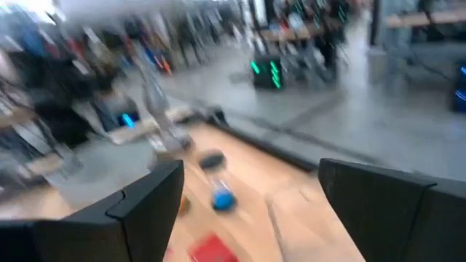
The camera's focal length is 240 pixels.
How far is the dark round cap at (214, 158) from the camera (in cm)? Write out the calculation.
True span ≈ 4.3 cm
Opposite edges: (199, 166), (223, 155)
Span in pixels = √((223 - 199)² + (166 - 155)²) = 26 px
Distance = focal length × true span / span in pixels = 240 × 4.3 / 26 = 39.7 cm
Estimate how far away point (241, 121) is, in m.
2.870
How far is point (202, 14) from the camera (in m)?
4.833
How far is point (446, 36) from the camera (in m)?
2.319
